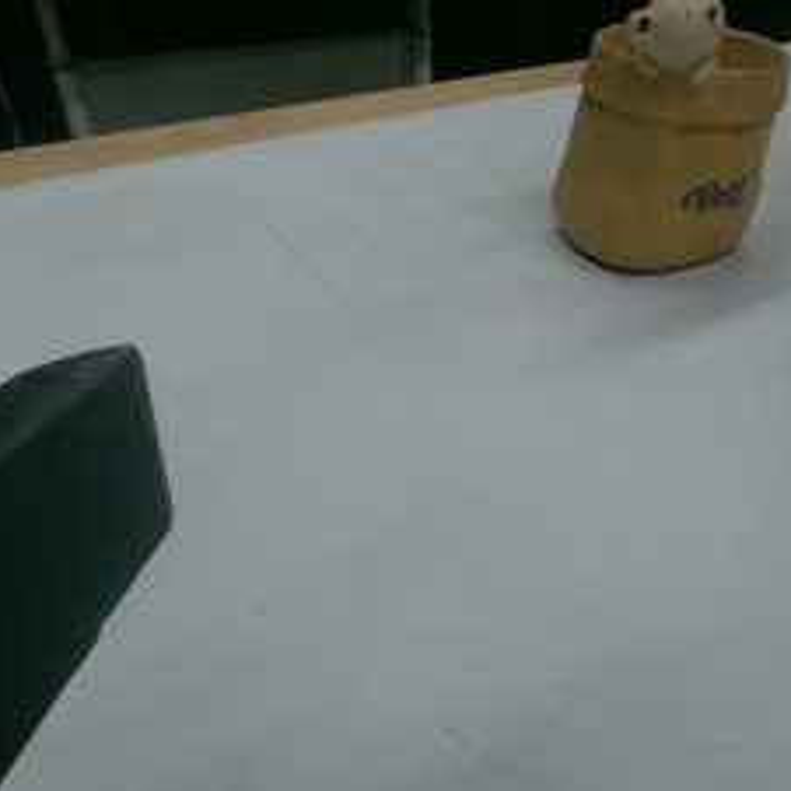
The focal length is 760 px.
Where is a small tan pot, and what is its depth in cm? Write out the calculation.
Position in the image: (666, 148)
Edge pixels: (575, 122), (761, 170)
Span in the image = √((761 - 575)² + (170 - 122)²) = 192 px
Physical span ≈ 7.4 cm
Distance from the camera = focal length · physical span / span in the image = 760 · 7.4 / 192 = 29.3 cm
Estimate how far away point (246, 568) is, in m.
0.18
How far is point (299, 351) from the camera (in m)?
0.25
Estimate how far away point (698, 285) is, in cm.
30.4
